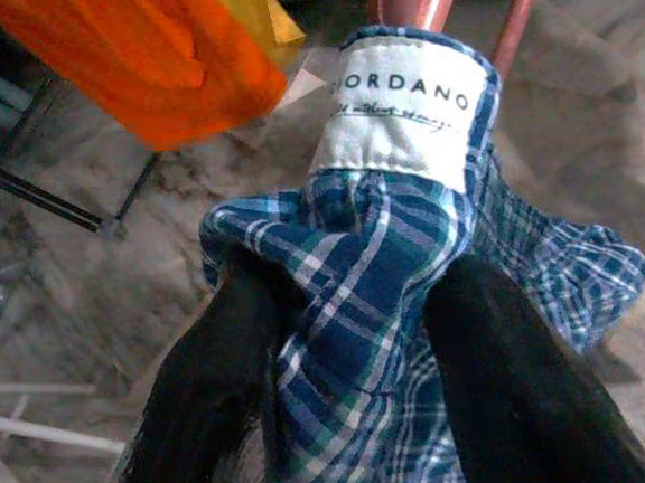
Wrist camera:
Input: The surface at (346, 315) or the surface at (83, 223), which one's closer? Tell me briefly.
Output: The surface at (346, 315), it seems.
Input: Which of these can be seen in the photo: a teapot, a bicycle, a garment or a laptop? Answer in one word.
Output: Garment
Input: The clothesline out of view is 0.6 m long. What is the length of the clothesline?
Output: The clothesline is 0.6 m long.
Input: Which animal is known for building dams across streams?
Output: The beaver is known for building dams across streams.
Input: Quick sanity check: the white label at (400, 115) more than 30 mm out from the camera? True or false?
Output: True.
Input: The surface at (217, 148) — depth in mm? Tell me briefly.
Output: I'd estimate 1114 mm.
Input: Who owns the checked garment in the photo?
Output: The photo can't tell us who owns it.
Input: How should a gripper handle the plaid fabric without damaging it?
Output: Grip a thick fold of the fabric gently and lift it slowly so that it doesn't snag or tear.
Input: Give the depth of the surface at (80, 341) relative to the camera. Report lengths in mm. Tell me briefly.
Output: Estimated at 1063 mm.
